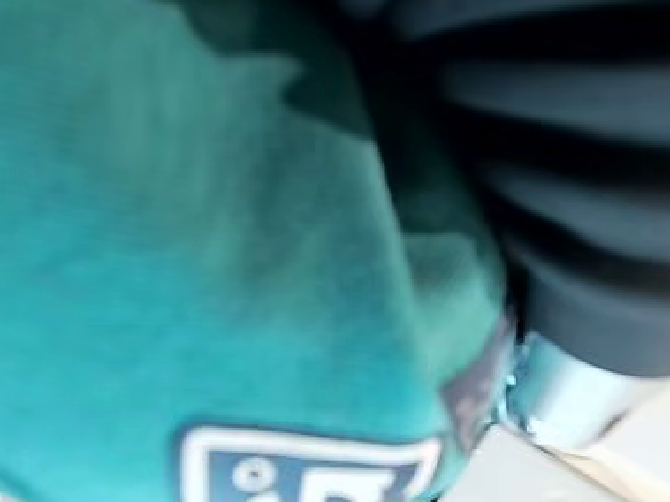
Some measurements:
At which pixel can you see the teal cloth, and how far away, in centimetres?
(x=69, y=181), 5.7 centimetres

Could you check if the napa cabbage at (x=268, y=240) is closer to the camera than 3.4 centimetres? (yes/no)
I don't see a napa cabbage.

